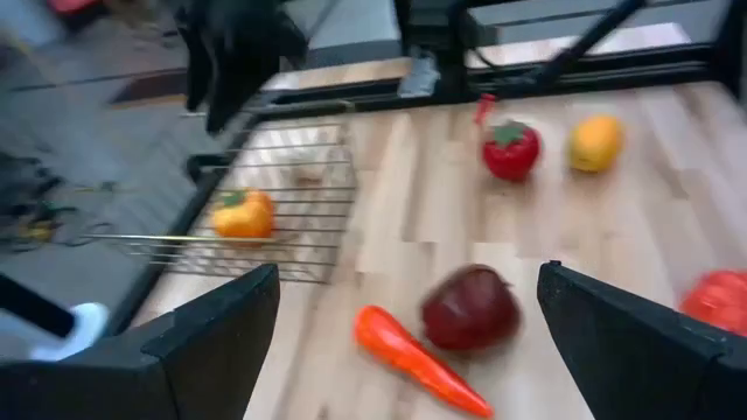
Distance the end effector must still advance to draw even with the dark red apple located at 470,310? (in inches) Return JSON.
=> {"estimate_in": 6.5}
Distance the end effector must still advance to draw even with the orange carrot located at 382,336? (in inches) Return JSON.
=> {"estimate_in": 7.3}
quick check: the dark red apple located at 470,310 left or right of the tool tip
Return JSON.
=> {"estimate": "right"}
